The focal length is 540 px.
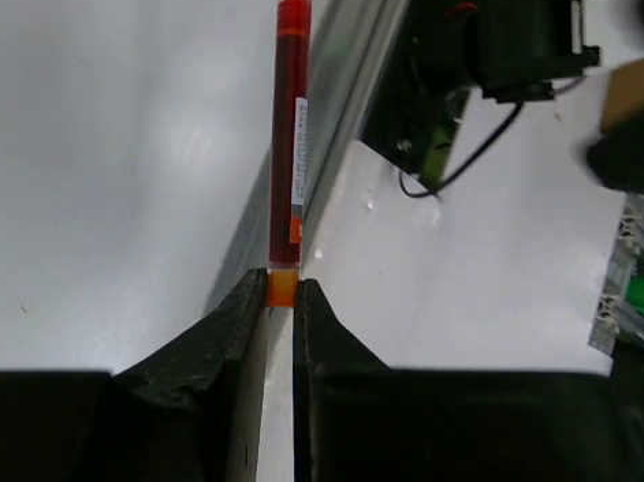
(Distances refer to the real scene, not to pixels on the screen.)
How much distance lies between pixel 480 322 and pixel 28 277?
44.5 cm

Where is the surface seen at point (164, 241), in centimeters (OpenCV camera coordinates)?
(-10.3, 0.0, 34.7)

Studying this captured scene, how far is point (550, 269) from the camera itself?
0.66m

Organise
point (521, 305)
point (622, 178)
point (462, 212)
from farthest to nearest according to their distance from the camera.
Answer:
point (521, 305), point (462, 212), point (622, 178)

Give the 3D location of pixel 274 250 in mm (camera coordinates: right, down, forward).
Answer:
(-13, 3, 146)

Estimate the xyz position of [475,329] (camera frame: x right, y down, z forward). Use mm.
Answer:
(161, 94, 575)

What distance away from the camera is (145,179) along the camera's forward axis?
1.096 ft

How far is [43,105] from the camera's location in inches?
11.48

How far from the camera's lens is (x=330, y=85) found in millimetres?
424

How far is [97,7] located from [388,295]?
31.9 cm

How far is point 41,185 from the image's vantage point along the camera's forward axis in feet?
0.97

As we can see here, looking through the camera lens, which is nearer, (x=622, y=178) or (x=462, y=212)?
(x=622, y=178)

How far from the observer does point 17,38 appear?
0.28m

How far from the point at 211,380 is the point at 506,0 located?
1.217 feet

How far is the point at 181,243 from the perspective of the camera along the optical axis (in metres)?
0.35

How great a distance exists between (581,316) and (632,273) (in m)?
0.13

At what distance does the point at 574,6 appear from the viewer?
34.9 cm

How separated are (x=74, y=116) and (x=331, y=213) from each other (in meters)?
0.20

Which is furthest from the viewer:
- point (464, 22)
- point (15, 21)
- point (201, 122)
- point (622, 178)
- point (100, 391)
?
point (464, 22)

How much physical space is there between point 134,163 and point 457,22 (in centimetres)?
27.2

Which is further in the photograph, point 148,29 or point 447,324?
point 447,324

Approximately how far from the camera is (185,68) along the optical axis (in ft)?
1.12

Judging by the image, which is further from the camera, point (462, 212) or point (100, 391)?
point (462, 212)
